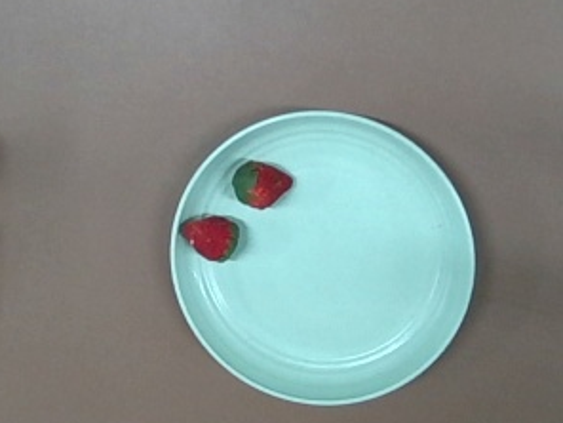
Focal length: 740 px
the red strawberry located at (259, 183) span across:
1.3 inches
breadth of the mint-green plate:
7.8 inches
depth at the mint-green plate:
19.8 inches
